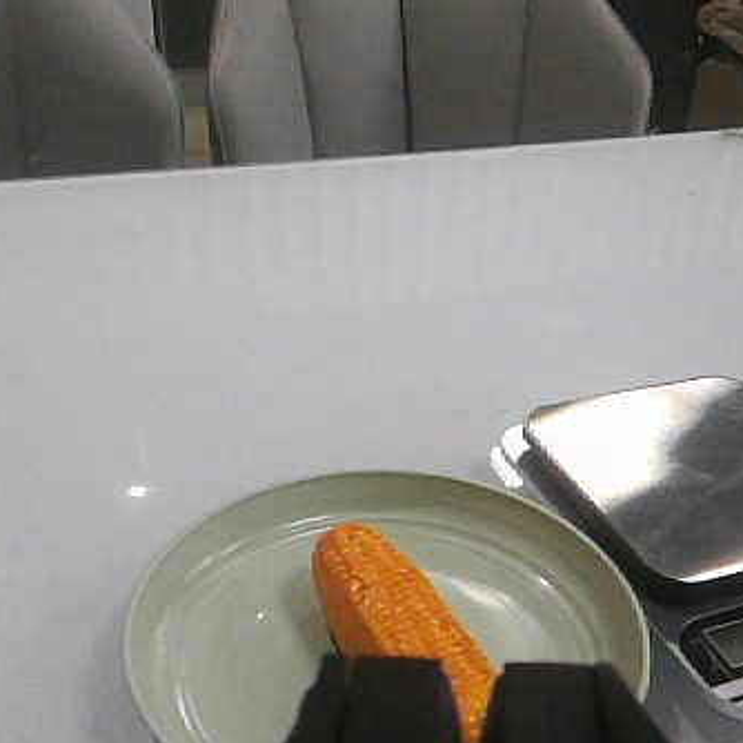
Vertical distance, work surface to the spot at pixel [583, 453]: 4 centimeters
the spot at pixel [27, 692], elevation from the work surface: 0 centimeters
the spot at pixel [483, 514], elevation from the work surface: 2 centimeters
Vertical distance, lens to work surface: 31 centimeters
